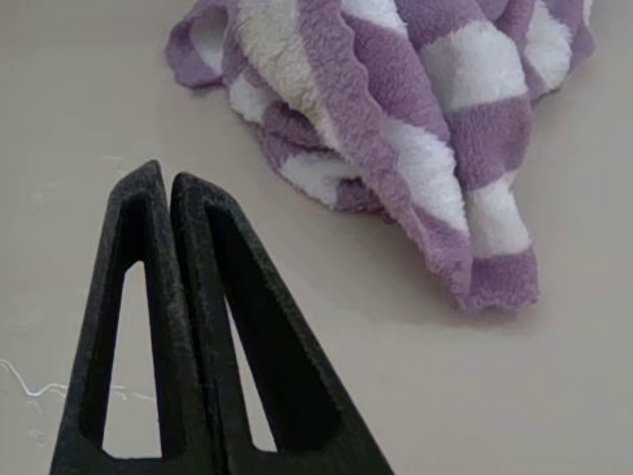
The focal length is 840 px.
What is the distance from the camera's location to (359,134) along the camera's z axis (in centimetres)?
28.8

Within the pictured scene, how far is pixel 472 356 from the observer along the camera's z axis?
0.303m

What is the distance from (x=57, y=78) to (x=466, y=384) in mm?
209

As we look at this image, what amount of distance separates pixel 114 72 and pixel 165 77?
0.90 inches

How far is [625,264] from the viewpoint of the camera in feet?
1.108

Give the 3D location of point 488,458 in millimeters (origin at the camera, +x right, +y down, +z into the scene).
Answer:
(51, 69, 280)

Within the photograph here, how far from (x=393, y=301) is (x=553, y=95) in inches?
5.33

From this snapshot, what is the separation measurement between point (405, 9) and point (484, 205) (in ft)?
0.235

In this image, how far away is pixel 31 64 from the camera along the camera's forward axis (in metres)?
0.359

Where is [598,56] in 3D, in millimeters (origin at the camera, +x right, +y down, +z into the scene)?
(121, -81, 410)

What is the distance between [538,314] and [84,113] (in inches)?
7.59

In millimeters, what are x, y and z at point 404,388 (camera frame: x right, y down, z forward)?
(27, 50, 291)

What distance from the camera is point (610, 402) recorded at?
299mm

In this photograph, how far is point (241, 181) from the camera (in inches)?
13.24

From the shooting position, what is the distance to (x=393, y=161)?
28.6 centimetres

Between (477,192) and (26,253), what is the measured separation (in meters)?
0.161

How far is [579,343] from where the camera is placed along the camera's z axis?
313mm

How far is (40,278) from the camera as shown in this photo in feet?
0.965
